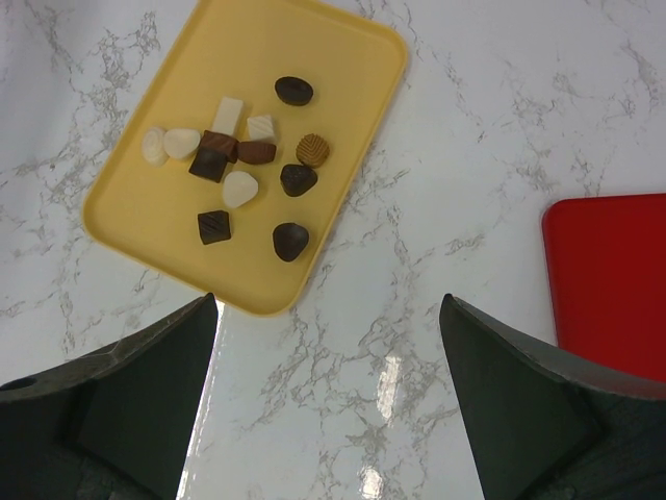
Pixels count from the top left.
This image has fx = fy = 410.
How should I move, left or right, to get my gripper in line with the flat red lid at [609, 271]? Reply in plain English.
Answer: Relative to the end effector, the flat red lid at [609, 271] falls on the right.
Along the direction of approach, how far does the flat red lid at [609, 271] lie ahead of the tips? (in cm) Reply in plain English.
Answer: Measured along the approach axis, the fingertips are short of the flat red lid at [609, 271] by 13.3 centimeters.
